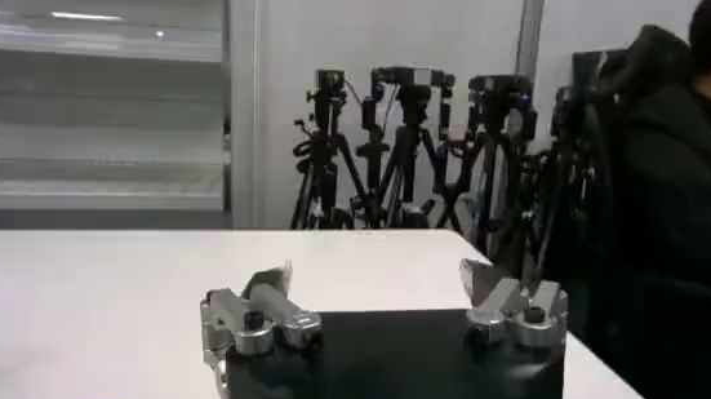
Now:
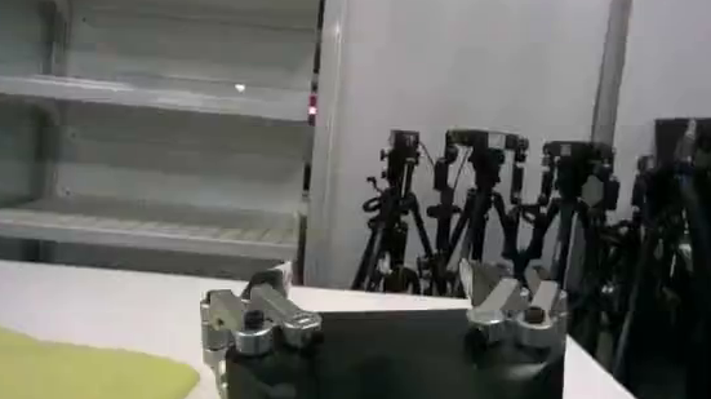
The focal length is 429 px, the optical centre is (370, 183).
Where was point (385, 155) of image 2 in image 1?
[311, 97]
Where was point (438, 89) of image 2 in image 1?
[364, 26]
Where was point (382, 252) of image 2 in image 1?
[314, 196]
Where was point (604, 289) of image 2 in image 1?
[525, 214]
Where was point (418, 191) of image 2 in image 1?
[346, 132]
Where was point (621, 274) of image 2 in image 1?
[541, 200]
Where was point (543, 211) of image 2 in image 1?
[471, 145]
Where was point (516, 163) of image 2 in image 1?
[443, 99]
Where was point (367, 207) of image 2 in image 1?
[297, 151]
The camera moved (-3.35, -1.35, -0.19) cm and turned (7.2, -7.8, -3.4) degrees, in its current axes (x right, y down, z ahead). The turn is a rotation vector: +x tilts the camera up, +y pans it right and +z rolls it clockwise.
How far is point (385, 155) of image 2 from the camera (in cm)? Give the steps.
In image 1: (311, 97)
Lens distortion: small
Corrected for the turn = (311, 97) rotated by (-7.2, 7.8, 3.4) degrees = (374, 151)
Shift in x = 374 - 385 = -11 px
Pixels from centre = 374 - 370 = 4 px
Depth = (focal length · move right - pixels from centre · move ahead) / shift = (429 · (-3.35) - 4 · (-0.19)) / (-11) = (-1437.15 - (-0.76)) / (-11) = -1436.39 / (-11) = 130.6 cm
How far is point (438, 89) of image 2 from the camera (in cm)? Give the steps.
In image 1: (364, 26)
Lens distortion: small
Corrected for the turn = (364, 26) rotated by (-7.2, 7.8, 3.4) degrees = (429, 85)
Shift in x = 429 - 438 = -9 px, too small to triangulate
Depth ≈ 165.1 cm
